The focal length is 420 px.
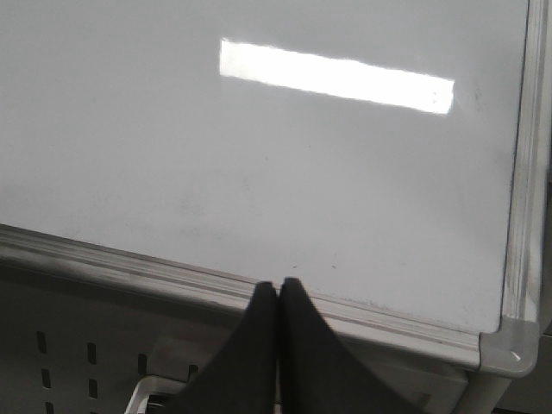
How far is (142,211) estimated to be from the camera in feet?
0.794

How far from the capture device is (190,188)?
245 mm

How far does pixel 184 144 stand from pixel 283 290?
0.165 metres

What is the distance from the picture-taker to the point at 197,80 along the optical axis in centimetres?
26.0

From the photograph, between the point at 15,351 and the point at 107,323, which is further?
the point at 15,351

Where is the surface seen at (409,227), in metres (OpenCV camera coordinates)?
(0.074, 0.017, 0.243)

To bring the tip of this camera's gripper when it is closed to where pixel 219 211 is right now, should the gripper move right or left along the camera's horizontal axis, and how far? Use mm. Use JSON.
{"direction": "left", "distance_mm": 35}

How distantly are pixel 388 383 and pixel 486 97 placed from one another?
0.602 ft

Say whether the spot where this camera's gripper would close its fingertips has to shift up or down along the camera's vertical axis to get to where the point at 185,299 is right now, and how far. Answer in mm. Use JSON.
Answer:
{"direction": "down", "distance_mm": 23}

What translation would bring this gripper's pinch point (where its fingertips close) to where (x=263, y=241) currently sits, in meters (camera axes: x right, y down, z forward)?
(-0.010, -0.007, 0.123)

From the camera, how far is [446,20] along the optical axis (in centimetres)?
27.1

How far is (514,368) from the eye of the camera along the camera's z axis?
217mm

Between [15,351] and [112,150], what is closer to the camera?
[112,150]

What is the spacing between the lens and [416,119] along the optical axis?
0.846 ft

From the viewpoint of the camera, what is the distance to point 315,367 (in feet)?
0.243

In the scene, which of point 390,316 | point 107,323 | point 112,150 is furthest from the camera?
point 107,323

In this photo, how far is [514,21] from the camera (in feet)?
0.890

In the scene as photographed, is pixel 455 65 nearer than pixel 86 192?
No

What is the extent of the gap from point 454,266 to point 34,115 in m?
0.259

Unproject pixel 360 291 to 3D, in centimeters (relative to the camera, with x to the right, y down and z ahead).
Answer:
(4.5, 5.2, 23.4)

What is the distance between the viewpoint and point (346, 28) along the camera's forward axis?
27.0 centimetres

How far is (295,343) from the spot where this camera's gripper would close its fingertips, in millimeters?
35

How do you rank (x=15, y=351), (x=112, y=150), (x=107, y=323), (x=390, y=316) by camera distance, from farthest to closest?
(x=15, y=351) > (x=107, y=323) > (x=112, y=150) > (x=390, y=316)

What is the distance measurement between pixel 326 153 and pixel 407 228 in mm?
64

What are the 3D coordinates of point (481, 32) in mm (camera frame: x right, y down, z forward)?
(128, -105, 270)

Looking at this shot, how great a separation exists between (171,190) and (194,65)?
0.080m
